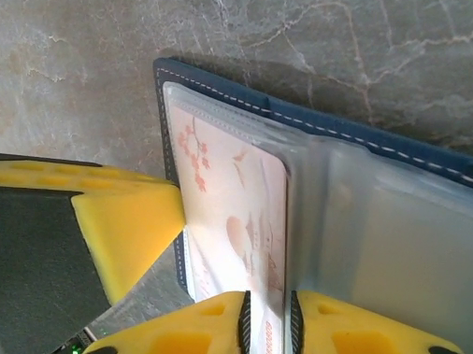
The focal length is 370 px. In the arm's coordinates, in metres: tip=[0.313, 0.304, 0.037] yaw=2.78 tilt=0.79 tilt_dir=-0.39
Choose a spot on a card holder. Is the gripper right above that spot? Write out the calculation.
Card holder: pixel (421, 247)
Where the gripper would land: (277, 302)
Offset right in the image ~ 0.030 m
Offset up in the image ~ 0.028 m
Image right, in the arm's axes = (cos(yaw), sin(yaw)) = (cos(2.78), sin(2.78)) = (-0.935, 0.354)
Image up, in the arm's axes = (-sin(yaw), cos(yaw)) = (-0.354, -0.935)
Move = offset right * image right + offset up * image up = 0.030 * (-0.935, 0.354) + 0.028 * (-0.354, -0.935) = (-0.038, -0.016) m
Target = tip + move = (0.313, 0.304) + (-0.038, -0.016) = (0.275, 0.288) m
Length of the move = sqrt((-0.038)**2 + (-0.016)**2) = 0.041 m
Lined up (within 0.02 m)? 0.041 >= 0.02, so no
